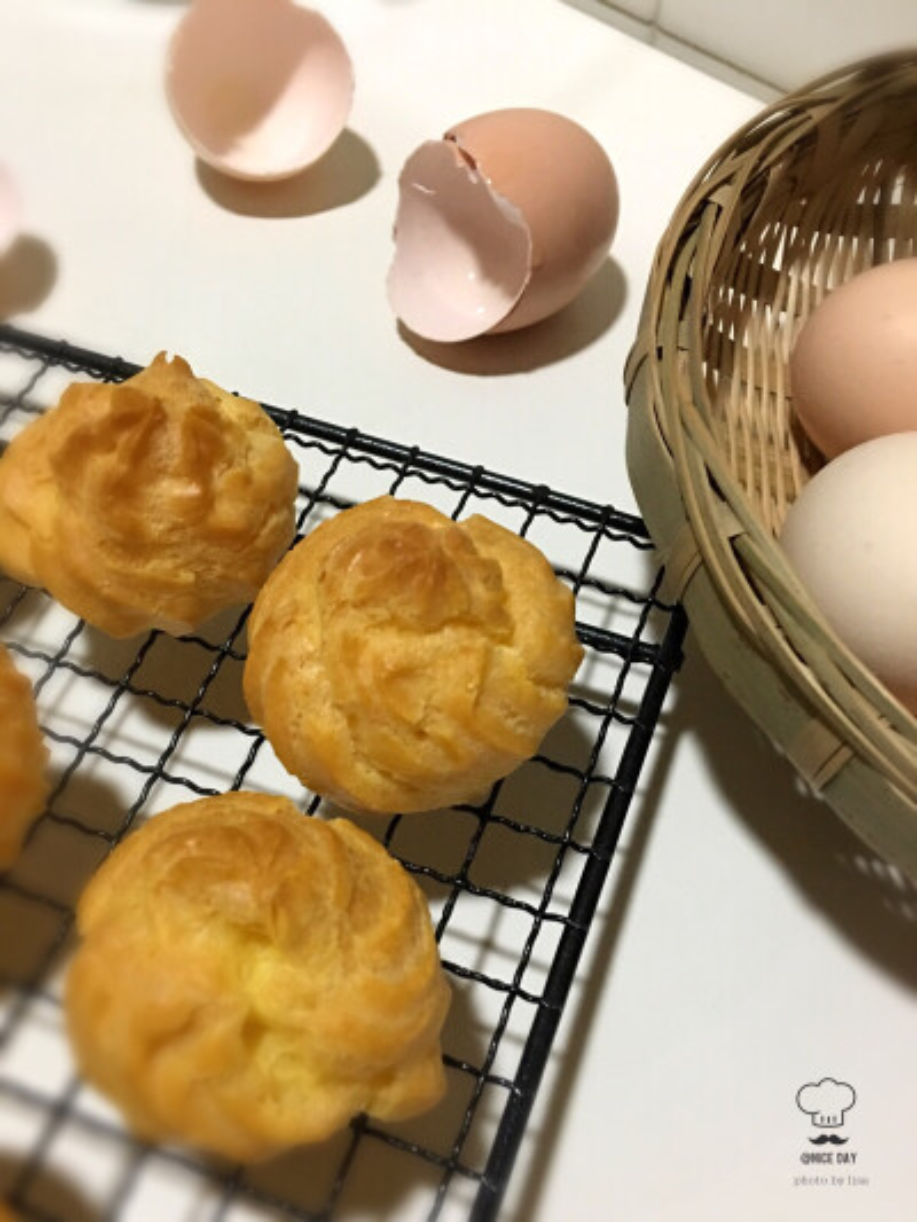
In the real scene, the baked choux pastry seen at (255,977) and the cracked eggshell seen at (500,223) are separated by 184 mm, point to point.
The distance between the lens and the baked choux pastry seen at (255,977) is 258 mm.
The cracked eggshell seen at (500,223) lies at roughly 377 mm from the camera.
